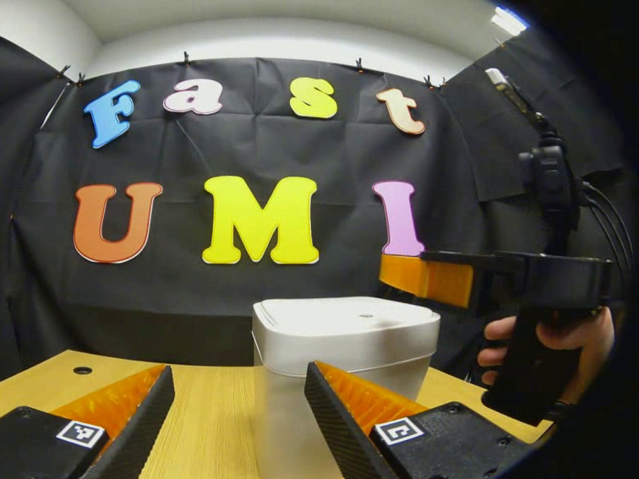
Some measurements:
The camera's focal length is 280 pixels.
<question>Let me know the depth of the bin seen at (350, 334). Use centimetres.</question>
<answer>20 cm</answer>
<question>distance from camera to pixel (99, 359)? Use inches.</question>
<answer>18 in</answer>
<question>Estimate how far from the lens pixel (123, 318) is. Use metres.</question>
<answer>0.54 m</answer>
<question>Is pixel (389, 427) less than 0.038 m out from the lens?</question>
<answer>no</answer>
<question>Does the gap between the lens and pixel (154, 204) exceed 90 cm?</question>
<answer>no</answer>
